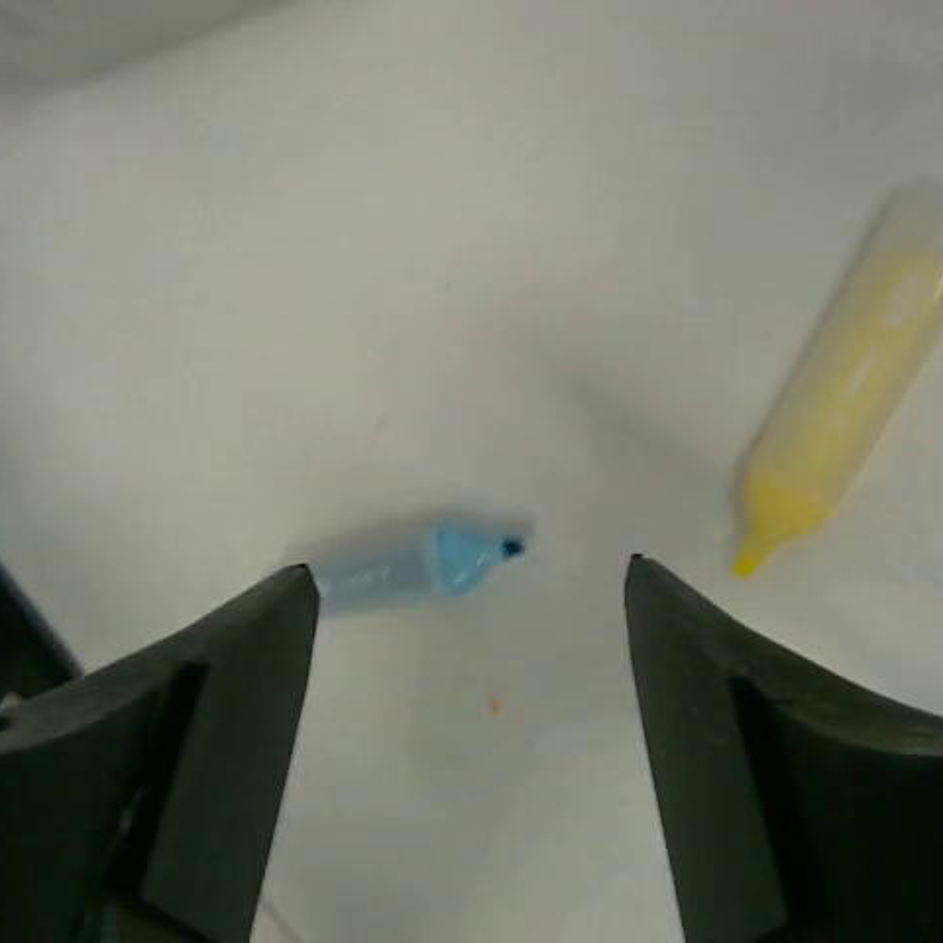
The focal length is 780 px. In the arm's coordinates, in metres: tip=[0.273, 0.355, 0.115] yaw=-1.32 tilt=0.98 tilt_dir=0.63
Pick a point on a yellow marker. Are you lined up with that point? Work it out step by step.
Yellow marker: at (932, 236)
Spot straight below the gripper: (623, 544)
Offset right in the image ≈ 0.079 m
Offset up in the image ≈ 0.072 m
Image right, in the arm's axes = (cos(yaw), sin(yaw)) = (cos(-1.32), sin(-1.32)) = (0.248, -0.969)
Image up, in the arm's axes = (-sin(yaw), cos(yaw)) = (0.969, 0.248)
Move = offset right · image right + offset up · image up = 0.079 · (0.248, -0.969) + 0.072 · (0.969, 0.248) = (0.089, -0.059) m
Target = tip + move = (0.273, 0.355) + (0.089, -0.059) = (0.362, 0.296) m
Distance to move = √(0.089² + (-0.059)²) = 0.107 m
Lined up (within 0.02 m)? 0.107 ≥ 0.02, so no
